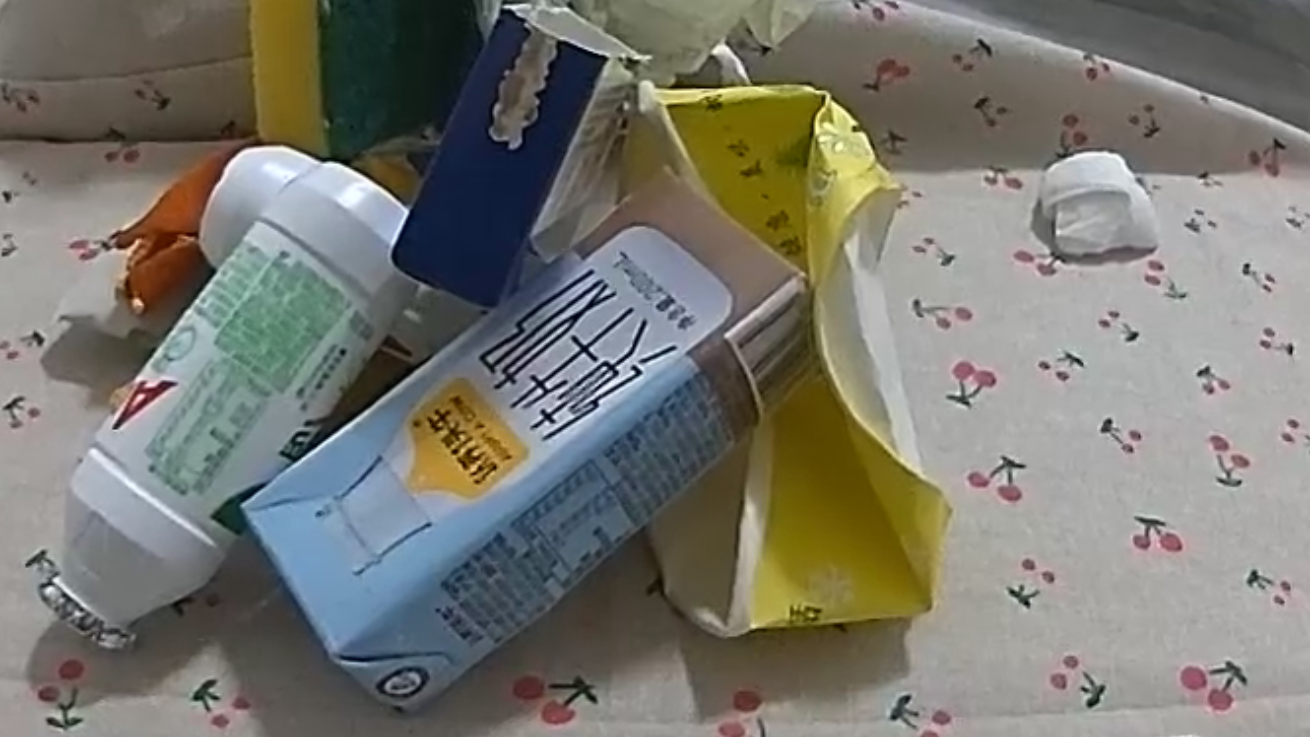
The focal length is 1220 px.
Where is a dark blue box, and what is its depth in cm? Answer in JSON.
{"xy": [495, 174], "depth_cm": 23.2}
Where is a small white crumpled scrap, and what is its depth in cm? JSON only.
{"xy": [1092, 205], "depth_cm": 36.2}
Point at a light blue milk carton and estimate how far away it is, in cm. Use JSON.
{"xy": [519, 479], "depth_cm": 23.2}
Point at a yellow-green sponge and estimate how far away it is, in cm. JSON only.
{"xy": [365, 20], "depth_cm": 29.8}
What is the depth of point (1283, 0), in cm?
39.7
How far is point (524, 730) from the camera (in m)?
0.247
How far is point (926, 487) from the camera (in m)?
0.242
